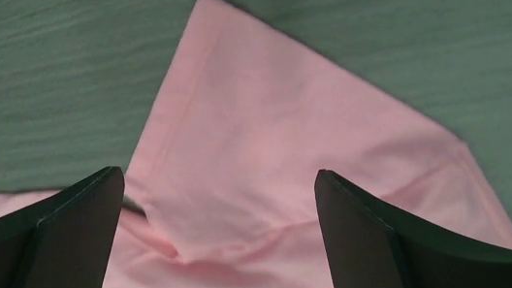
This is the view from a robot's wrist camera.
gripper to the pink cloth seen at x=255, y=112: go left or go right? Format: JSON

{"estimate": "right"}

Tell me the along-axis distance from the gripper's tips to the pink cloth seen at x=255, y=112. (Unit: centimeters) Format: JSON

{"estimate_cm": 9.6}

